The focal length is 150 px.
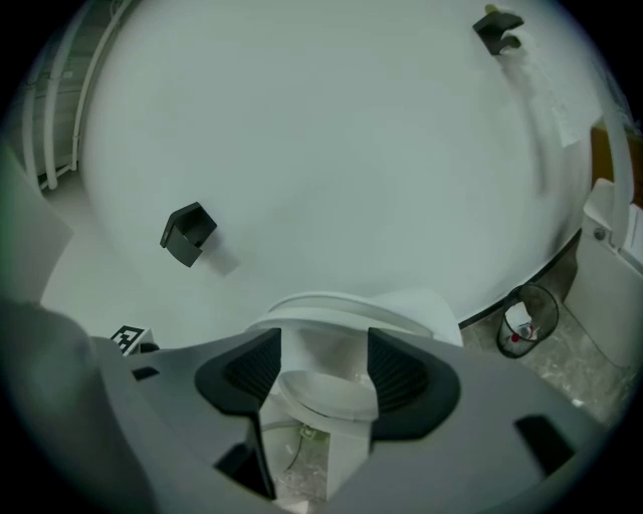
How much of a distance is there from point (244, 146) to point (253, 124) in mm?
53

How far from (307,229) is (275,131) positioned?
243 mm

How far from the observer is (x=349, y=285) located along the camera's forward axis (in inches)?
18.36

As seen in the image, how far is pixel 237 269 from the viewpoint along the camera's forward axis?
487 mm

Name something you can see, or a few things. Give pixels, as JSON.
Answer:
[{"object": "raised seat", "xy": [347, 310]}]

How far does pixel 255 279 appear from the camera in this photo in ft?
1.641

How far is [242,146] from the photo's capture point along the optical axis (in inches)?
11.30

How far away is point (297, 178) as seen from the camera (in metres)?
0.320

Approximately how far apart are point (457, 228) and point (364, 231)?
0.870ft

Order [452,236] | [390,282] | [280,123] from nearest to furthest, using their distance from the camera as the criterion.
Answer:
[280,123] < [452,236] < [390,282]

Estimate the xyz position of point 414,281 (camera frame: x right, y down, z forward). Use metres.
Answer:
(0.297, 0.089, 0.435)

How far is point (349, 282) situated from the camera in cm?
46.0

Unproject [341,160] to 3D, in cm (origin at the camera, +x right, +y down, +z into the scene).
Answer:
(4.2, -19.9, 29.0)

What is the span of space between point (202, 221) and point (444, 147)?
0.670 metres

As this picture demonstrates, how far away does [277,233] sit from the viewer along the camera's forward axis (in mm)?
399

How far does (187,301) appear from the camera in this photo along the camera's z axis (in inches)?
25.67

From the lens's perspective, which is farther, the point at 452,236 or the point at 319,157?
the point at 452,236

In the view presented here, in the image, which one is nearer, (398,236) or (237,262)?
(398,236)
